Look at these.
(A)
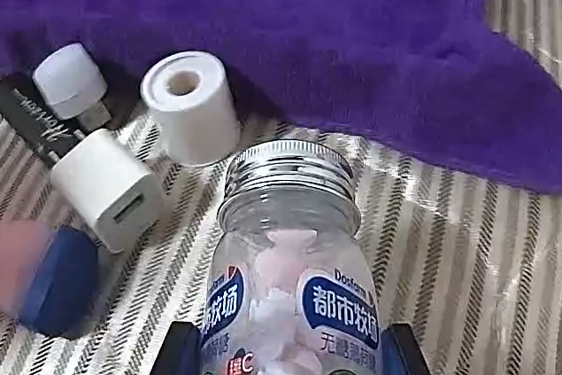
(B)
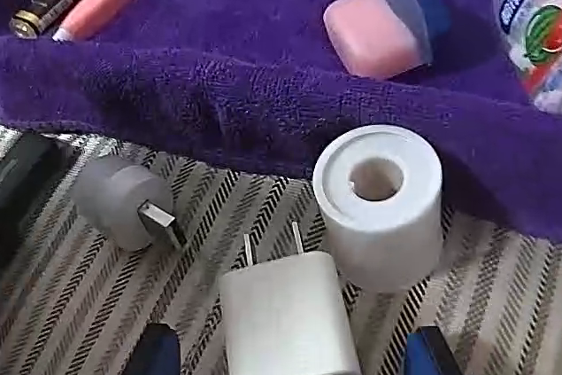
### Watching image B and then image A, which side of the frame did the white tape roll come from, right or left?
right

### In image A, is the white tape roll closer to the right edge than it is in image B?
no

